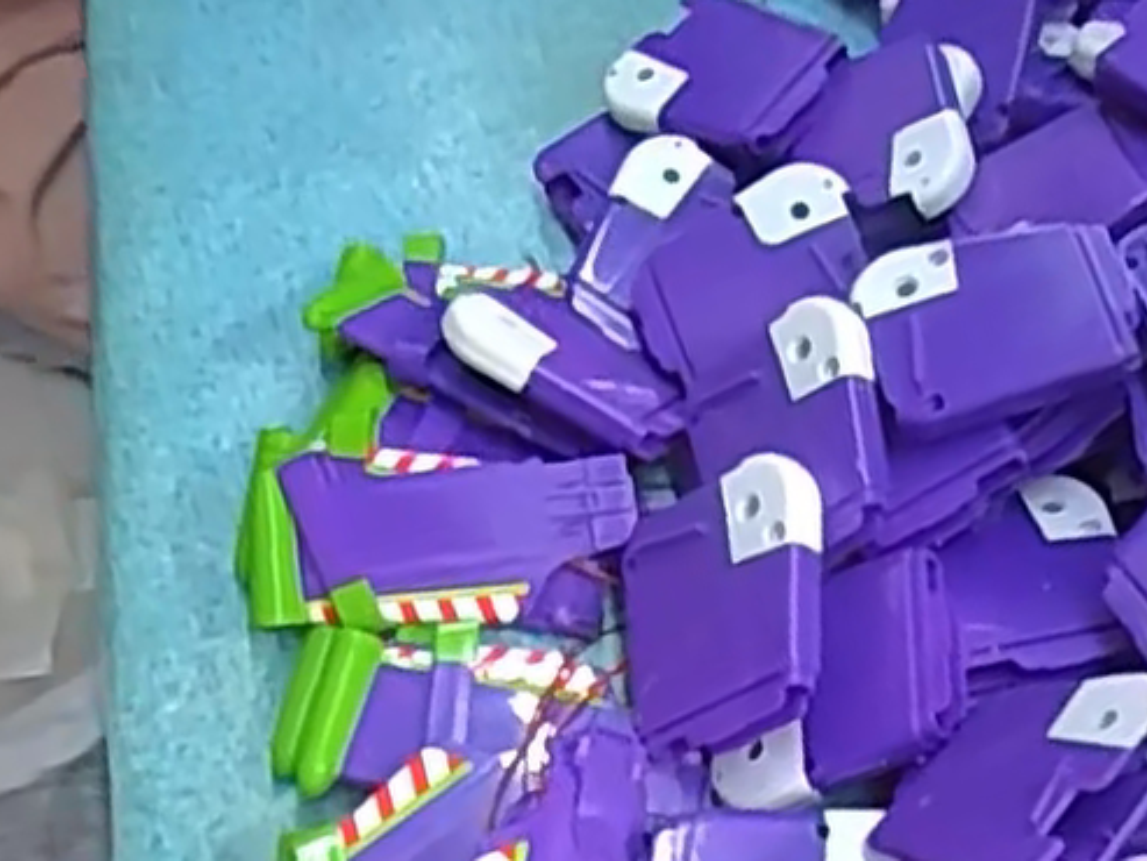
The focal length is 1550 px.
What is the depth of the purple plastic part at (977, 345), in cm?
36.2
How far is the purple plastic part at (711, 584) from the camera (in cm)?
34.7
